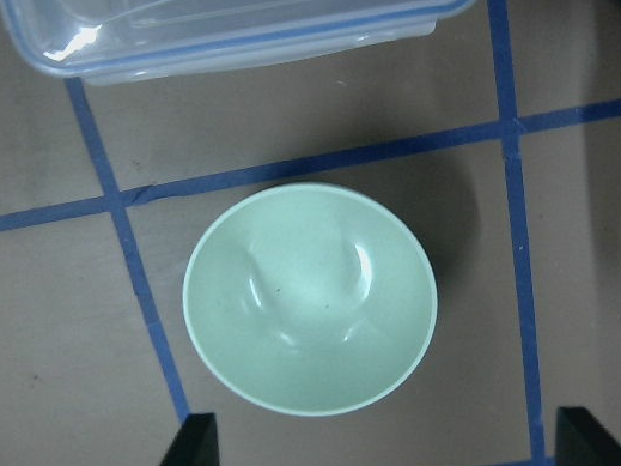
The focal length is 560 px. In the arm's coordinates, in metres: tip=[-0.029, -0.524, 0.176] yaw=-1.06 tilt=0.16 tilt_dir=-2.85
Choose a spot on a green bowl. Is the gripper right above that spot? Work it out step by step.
Green bowl: at (309, 286)
Going straight down, the gripper lands at: (372, 243)
Error right in the image: about -0.040 m
Error up in the image: about -0.033 m
Image right, in the arm's axes = (cos(yaw), sin(yaw)) = (cos(-1.06), sin(-1.06)) = (0.489, -0.872)
Image up, in the arm's axes = (-sin(yaw), cos(yaw)) = (0.872, 0.489)
Move = error right * image right + error up * image up = -0.040 * (0.489, -0.872) + (-0.033) * (0.872, 0.489) = (-0.048, 0.019) m
New position = tip + move = (-0.029, -0.524) + (-0.048, 0.019) = (-0.077, -0.505) m
Distance to move = sqrt((-0.048)^2 + 0.019^2) = 0.052 m
Lined up (within 0.02 m)? 0.052 >= 0.02, so no
